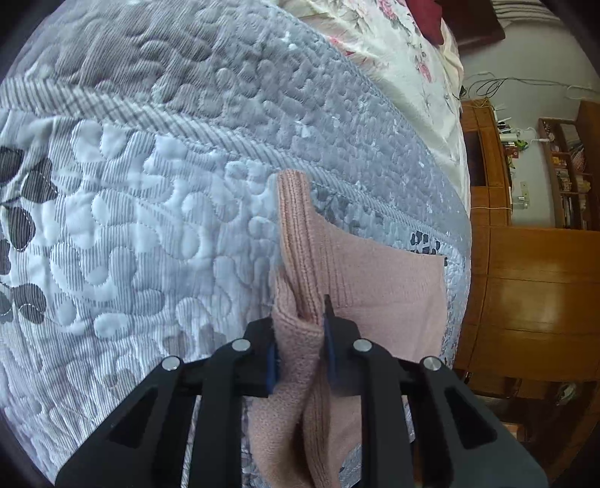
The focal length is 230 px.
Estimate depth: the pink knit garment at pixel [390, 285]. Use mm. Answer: 257 mm.
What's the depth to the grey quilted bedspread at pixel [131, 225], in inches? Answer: 3.6 in.
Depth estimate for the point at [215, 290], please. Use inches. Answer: 5.0 in.
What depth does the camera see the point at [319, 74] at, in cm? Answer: 17.3 cm.
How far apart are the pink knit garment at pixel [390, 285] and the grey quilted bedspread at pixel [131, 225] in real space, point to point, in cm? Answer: 25.8 cm.
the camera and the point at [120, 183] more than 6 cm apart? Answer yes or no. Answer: Yes.
